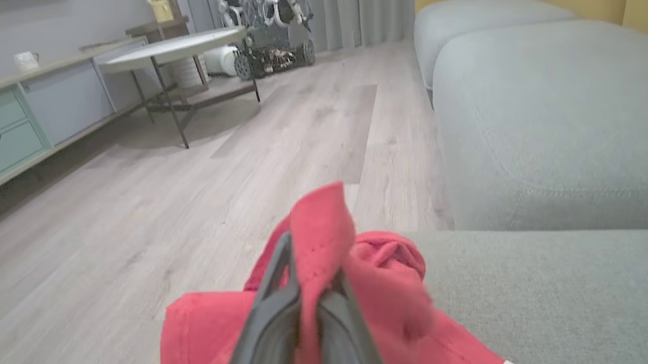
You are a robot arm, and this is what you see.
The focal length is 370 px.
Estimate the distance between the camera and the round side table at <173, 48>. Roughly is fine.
The round side table at <173, 48> has a depth from the camera of 1.8 metres.
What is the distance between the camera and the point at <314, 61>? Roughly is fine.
The distance from the camera to the point at <314, 61> comes out to 3.3 metres.
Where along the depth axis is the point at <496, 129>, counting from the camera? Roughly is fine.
Relative to the camera, the point at <496, 129> sits at a depth of 0.7 metres.
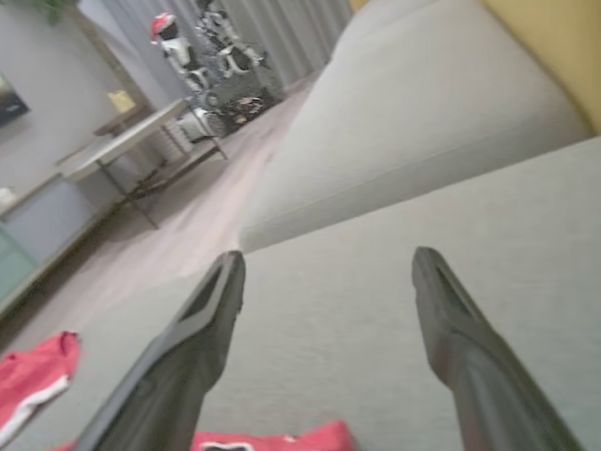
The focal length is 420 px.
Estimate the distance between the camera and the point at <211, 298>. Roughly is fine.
The point at <211, 298> has a depth from the camera of 0.1 metres.
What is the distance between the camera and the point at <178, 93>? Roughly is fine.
The distance from the camera to the point at <178, 93> comes out to 4.2 metres.
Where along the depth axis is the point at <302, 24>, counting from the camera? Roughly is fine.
Relative to the camera, the point at <302, 24> sits at a depth of 3.6 metres.
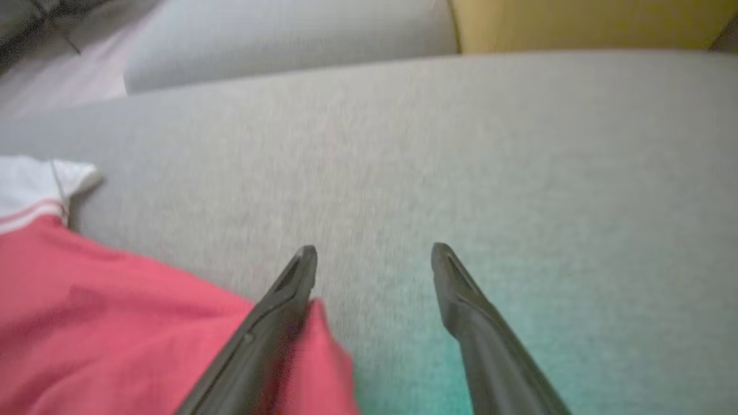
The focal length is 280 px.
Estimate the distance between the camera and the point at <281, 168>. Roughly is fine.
The point at <281, 168> has a depth from the camera of 0.2 metres.
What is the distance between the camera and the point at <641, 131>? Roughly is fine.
The distance from the camera to the point at <641, 131> comes out to 0.2 metres.
